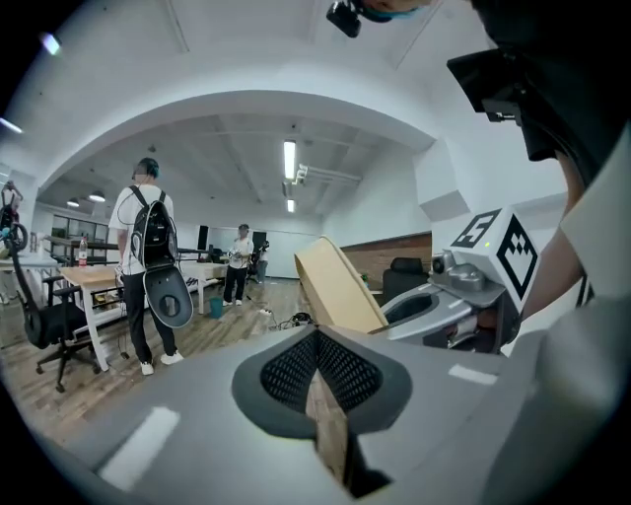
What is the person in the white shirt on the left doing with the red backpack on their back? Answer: The backpack on that person is black, not red, and they are simply wearing it.
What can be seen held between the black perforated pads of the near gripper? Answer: Nothing that can be seen
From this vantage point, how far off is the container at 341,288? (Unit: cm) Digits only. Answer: 15
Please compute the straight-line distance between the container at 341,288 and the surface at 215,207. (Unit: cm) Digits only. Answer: 640
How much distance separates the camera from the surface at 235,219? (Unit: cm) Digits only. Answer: 518
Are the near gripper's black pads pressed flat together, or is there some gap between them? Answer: There is a narrow gap
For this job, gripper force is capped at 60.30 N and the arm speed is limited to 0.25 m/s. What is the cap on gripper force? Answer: 60.30 N
